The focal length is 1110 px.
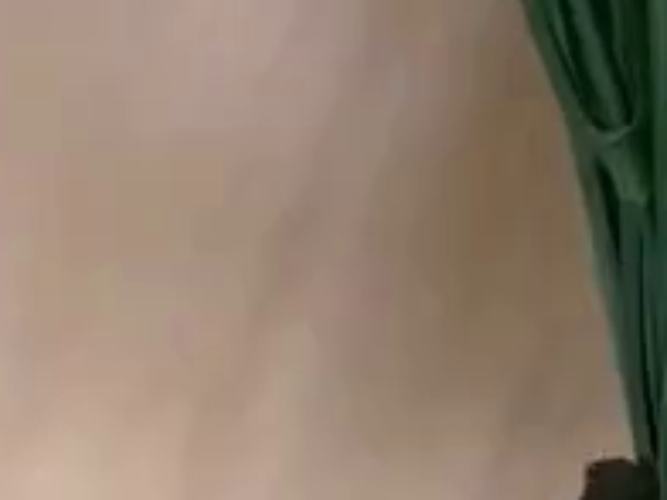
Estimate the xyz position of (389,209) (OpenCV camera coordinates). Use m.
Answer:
(0.006, -0.004, 0.115)

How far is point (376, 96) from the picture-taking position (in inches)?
4.42

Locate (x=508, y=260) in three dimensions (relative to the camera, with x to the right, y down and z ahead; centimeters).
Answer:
(1.8, 0.1, 11.5)

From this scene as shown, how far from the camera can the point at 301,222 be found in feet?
0.381

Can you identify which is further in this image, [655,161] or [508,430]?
[508,430]

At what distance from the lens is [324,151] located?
114 mm

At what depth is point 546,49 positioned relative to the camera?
10.3cm

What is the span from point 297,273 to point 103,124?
0.078 feet

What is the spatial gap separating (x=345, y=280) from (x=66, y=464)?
0.121 feet

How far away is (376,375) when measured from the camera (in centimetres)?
11.9

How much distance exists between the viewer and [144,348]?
0.121 metres

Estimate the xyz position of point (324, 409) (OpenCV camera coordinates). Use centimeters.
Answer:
(-0.1, 1.7, 12.1)

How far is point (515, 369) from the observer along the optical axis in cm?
11.7

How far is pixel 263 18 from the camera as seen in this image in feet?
0.367

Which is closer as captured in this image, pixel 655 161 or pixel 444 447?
pixel 655 161

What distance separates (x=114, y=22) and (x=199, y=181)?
0.055 ft

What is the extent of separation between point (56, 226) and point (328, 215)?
2.7 centimetres

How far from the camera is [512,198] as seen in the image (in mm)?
113
